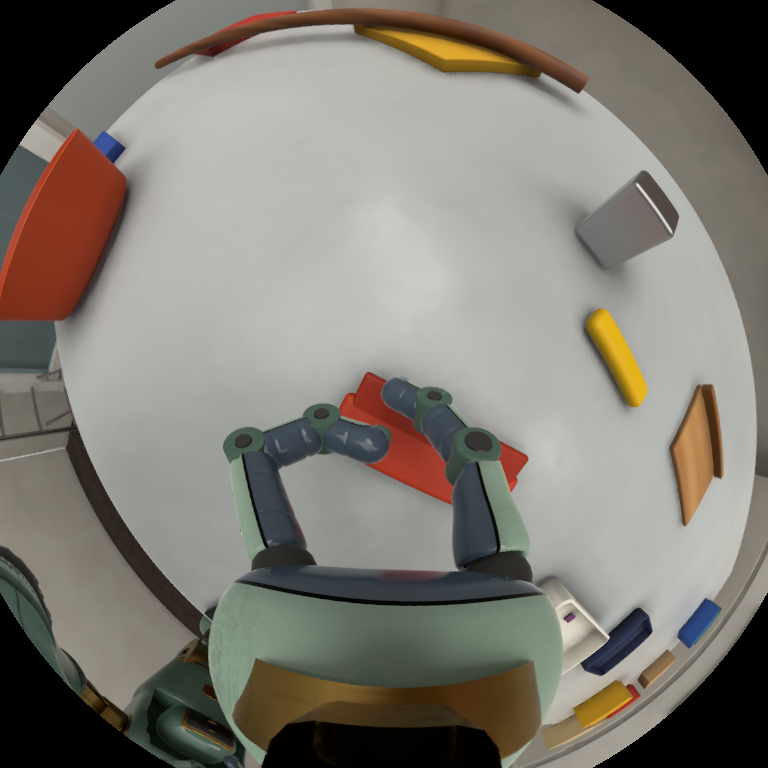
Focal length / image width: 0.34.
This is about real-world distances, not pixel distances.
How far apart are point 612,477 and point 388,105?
321 mm

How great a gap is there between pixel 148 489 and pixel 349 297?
0.677ft

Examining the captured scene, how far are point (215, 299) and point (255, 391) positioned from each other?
63 millimetres

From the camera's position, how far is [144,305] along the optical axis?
0.131 m

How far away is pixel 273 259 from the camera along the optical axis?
5.02 inches

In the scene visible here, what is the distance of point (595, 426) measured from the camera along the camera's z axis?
12.4cm

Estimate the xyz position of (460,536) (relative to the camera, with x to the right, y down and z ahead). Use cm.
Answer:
(1.5, 2.9, 4.3)

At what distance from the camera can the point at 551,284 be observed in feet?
0.405

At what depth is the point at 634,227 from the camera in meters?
0.078

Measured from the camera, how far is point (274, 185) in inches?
5.00

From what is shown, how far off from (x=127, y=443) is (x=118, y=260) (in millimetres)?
164

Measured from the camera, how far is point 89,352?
0.134 meters

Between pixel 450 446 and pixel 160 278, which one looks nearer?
pixel 450 446

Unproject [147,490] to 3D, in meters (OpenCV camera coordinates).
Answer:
(-0.184, 0.083, 0.134)

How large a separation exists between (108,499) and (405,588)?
88.09 inches

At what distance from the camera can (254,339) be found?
0.422 feet

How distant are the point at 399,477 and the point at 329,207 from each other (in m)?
0.151

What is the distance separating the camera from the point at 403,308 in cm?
12.6

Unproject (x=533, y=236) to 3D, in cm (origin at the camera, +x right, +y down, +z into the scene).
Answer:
(9.0, -8.9, 12.3)

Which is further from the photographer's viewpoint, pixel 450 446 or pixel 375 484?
pixel 375 484
